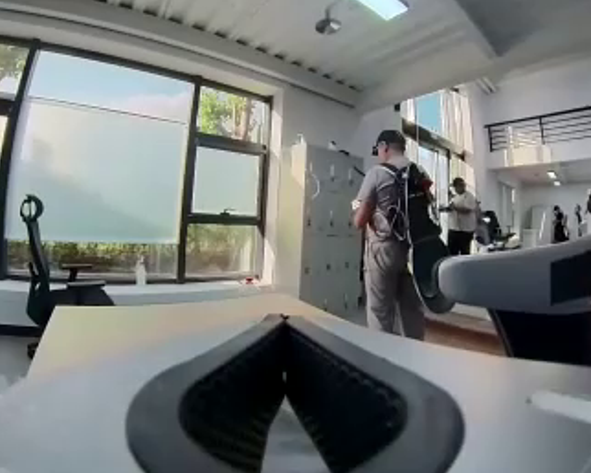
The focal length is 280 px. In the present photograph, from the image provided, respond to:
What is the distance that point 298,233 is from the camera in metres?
2.611

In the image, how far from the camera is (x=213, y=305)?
115.1cm

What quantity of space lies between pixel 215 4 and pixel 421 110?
14.987 ft

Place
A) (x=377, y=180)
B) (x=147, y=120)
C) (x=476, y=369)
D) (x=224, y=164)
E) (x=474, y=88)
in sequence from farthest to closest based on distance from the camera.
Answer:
(x=474, y=88) → (x=224, y=164) → (x=147, y=120) → (x=377, y=180) → (x=476, y=369)

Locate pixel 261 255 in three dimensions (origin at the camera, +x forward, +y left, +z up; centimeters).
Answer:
(314.6, 38.2, -22.4)

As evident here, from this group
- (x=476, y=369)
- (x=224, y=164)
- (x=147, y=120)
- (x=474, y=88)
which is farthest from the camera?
(x=474, y=88)

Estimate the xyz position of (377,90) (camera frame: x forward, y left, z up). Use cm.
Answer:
(309.3, -106.3, 180.5)

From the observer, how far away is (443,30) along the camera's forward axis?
73.78 inches

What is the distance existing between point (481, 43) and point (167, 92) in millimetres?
3002

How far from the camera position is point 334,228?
279.0 cm

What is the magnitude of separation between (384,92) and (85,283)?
139.33 inches

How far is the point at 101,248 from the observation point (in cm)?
224.0

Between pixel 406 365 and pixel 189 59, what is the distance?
2.788 m

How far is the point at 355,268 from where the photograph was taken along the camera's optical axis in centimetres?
303.4

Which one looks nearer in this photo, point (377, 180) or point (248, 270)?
point (377, 180)

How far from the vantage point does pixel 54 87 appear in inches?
68.03

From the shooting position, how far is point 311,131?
120.39 inches

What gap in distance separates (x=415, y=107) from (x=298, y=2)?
3915mm

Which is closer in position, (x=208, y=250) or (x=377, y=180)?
(x=377, y=180)

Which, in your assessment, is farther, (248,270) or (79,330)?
(248,270)

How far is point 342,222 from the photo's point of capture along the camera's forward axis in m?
2.852

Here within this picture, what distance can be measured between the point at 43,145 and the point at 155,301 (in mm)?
1712

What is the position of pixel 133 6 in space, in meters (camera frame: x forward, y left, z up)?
(1.620, 1.416, 1.937)
